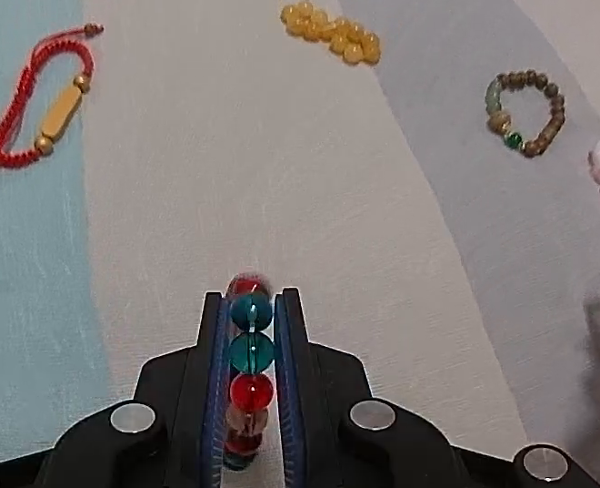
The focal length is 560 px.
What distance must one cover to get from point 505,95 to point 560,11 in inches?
5.66

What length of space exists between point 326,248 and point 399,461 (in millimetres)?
158

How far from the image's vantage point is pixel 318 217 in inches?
9.18

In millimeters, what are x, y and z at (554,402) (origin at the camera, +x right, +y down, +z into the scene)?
(109, 69, 215)

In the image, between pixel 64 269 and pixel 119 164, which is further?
pixel 119 164

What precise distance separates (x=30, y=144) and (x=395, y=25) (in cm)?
21.8

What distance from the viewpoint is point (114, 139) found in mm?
228

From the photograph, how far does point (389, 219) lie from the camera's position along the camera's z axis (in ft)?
0.788

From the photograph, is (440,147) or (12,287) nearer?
(12,287)

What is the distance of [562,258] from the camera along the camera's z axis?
0.827 feet

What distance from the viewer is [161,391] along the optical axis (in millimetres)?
88

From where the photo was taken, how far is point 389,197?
246 mm

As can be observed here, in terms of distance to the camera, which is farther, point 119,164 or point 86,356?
point 119,164

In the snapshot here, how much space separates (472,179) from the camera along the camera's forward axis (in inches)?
10.33

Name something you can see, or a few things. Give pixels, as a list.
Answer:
- multicolour glass bead bracelet [251,371]

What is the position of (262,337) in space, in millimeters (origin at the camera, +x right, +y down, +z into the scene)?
(-9, 22, 129)

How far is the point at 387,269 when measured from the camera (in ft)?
0.748

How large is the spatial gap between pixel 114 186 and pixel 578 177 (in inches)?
9.43
